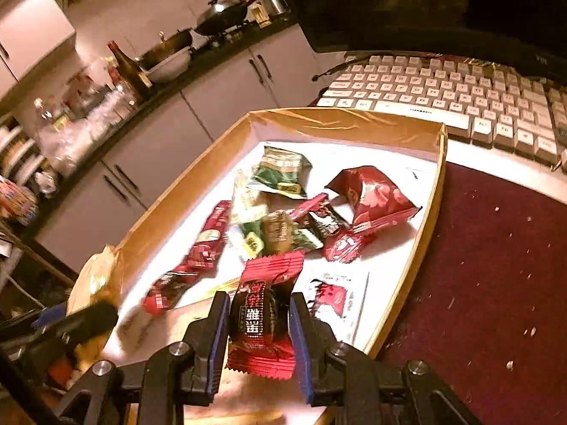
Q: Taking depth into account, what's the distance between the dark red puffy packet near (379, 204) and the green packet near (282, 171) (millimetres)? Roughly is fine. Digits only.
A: 96
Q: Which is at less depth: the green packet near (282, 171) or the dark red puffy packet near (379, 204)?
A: dark red puffy packet
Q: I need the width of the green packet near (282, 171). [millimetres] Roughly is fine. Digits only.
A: 44
